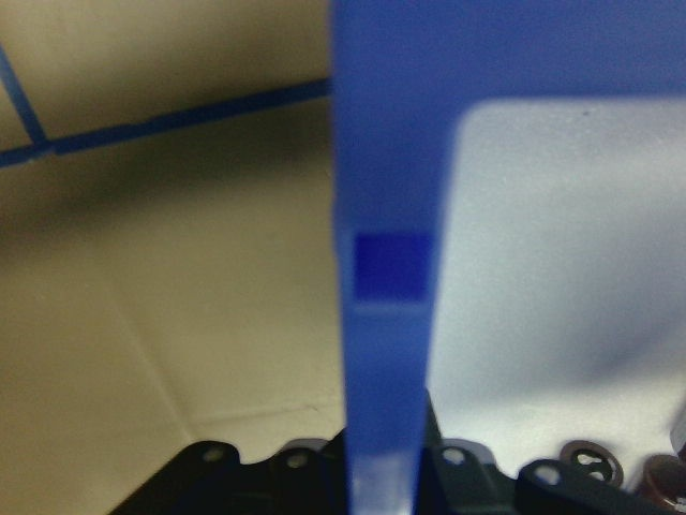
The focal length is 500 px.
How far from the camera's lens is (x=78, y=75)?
0.272 m

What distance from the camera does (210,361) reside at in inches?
14.34

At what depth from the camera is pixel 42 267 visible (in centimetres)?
32.8

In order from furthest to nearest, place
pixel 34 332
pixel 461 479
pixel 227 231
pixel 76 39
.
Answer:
pixel 34 332 → pixel 227 231 → pixel 76 39 → pixel 461 479

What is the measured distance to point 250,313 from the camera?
13.60 inches

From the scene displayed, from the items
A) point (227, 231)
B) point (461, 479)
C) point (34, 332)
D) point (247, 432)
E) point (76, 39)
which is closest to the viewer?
point (461, 479)

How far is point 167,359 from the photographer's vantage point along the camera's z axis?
0.364 meters

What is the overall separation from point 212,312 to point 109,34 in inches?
7.08

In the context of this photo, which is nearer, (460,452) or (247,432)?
(460,452)

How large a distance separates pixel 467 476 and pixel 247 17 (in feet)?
0.804

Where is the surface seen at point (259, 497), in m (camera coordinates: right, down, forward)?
(-0.018, 0.048, 0.100)

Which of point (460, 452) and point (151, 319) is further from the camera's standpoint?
point (151, 319)

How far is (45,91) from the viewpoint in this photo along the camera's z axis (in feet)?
0.903

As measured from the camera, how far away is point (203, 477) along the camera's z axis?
0.105m

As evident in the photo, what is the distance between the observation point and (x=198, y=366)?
36.7 cm

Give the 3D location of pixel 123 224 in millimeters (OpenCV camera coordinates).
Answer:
(-141, -21, 314)

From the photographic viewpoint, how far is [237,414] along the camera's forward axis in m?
0.389

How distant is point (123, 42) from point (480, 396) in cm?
32.7

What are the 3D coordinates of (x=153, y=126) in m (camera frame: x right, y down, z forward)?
(-0.111, -0.076, 0.285)

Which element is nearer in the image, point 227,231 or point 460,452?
point 460,452

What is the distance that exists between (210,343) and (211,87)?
0.178 metres

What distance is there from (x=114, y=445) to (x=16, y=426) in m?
0.079

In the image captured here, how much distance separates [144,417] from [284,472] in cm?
32.8
